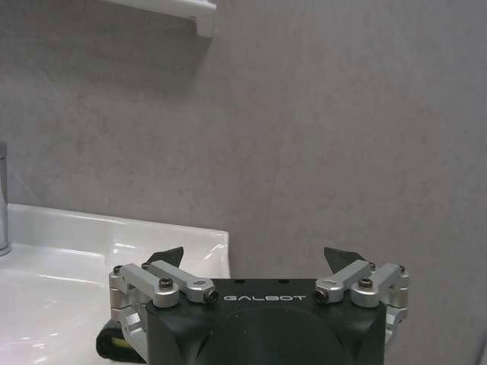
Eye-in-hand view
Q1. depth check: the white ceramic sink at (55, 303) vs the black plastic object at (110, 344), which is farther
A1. the white ceramic sink

